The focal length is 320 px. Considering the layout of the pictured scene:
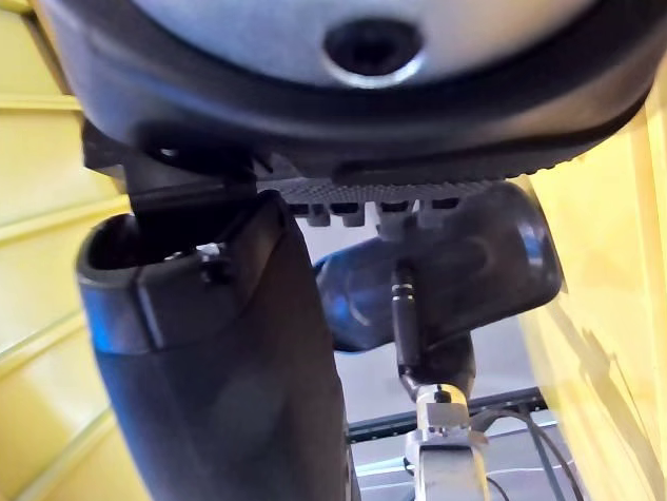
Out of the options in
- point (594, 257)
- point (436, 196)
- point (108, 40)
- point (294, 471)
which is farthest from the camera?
point (594, 257)

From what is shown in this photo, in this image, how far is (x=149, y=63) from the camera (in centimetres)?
4.3

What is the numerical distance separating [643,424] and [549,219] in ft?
0.510

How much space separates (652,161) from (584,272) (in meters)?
0.119

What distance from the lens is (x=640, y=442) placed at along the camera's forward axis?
20.1 cm

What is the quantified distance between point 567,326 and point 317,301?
0.315 m

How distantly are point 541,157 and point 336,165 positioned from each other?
0.039 m

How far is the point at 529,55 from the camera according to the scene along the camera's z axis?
0.046m

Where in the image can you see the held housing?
(447,273)

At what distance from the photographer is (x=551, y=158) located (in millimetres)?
60

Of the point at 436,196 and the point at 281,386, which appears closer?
the point at 281,386

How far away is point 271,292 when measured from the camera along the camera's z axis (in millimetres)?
62

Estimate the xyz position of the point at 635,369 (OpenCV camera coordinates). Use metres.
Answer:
(0.182, 0.072, 0.185)

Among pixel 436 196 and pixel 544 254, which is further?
pixel 544 254

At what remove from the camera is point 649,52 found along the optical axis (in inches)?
1.77

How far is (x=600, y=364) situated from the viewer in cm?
23.9

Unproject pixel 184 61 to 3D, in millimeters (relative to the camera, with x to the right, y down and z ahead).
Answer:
(-20, -26, 44)

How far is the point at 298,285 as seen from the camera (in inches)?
2.90
